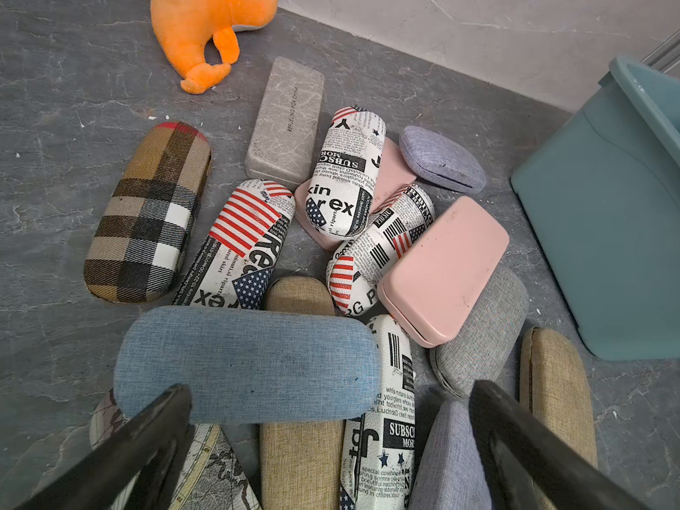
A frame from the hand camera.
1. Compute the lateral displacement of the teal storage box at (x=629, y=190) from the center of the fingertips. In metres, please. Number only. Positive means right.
0.31
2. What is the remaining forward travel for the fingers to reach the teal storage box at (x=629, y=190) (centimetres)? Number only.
23
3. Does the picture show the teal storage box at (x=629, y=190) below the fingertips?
no
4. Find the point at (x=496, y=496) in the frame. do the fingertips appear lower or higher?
higher
